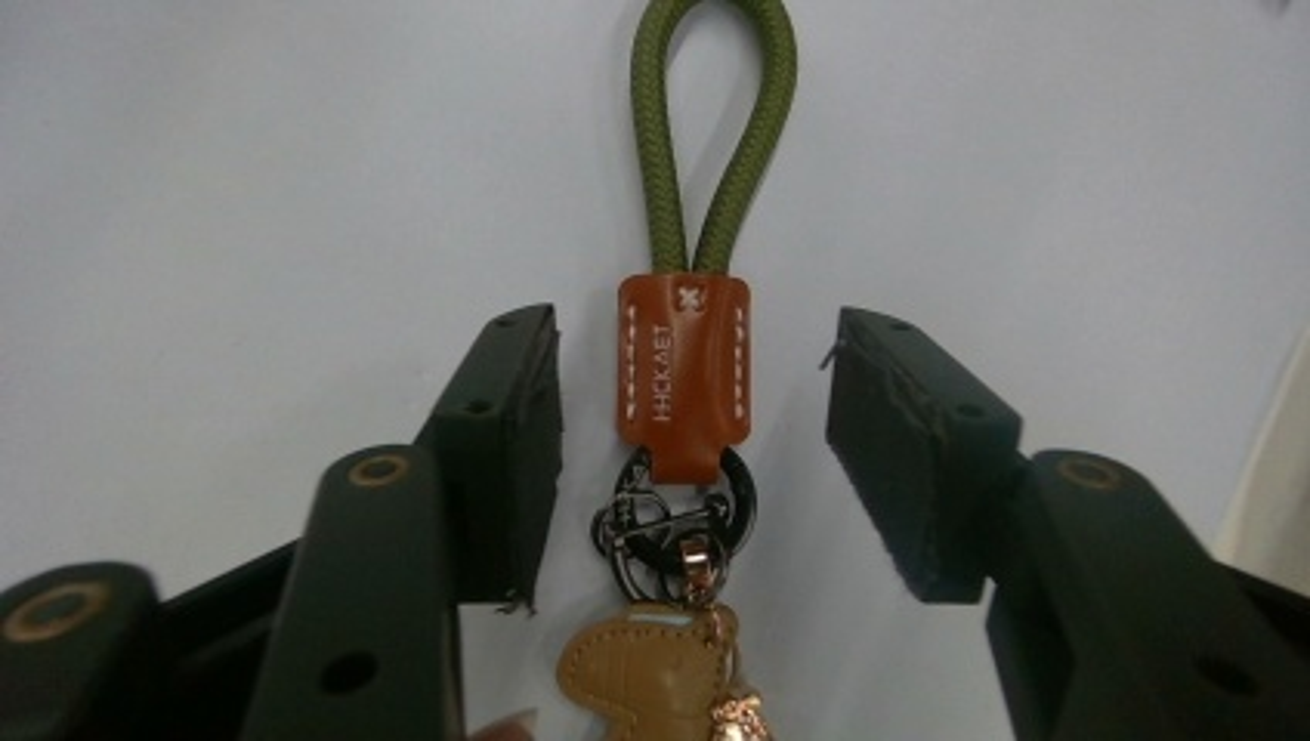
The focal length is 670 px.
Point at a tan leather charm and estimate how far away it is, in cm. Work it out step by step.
Location: (684, 310)
Edges: (682, 273), (682, 483)
Size in the image = 483 - 273 = 210 px
Physical size ≈ 4.0 cm
Depth = focal length * physical size / size in the image = 670 * 4.0 / 210 = 12.8 cm
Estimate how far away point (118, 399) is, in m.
0.120
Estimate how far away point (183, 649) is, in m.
0.063
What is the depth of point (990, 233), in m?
0.151
